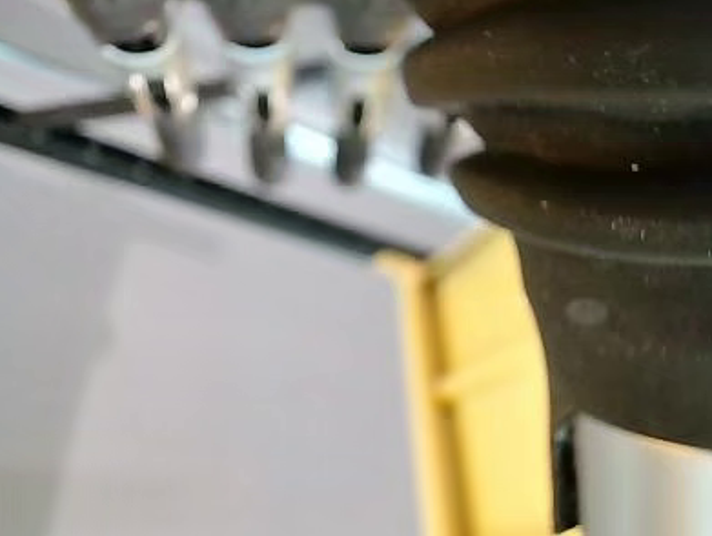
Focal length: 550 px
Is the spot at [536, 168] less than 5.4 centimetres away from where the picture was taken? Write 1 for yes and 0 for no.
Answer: 0
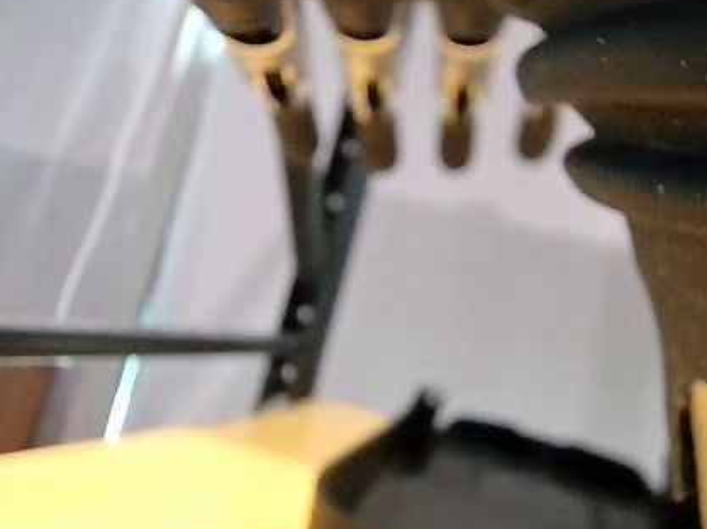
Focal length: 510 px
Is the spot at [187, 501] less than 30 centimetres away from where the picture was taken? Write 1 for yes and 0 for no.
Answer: 1
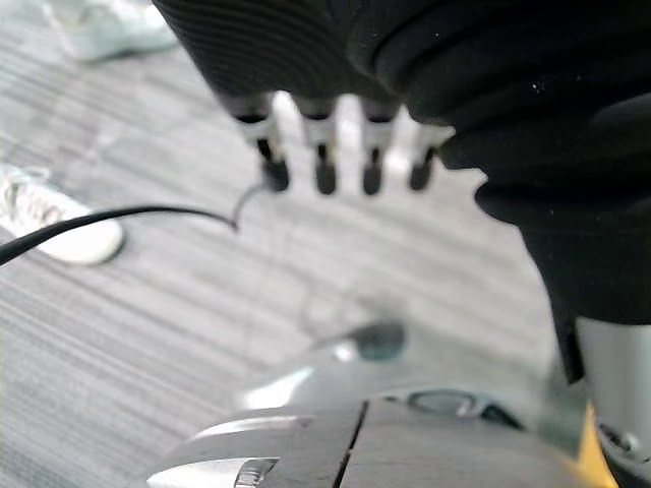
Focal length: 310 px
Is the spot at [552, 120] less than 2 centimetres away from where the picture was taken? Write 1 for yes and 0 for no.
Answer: 0
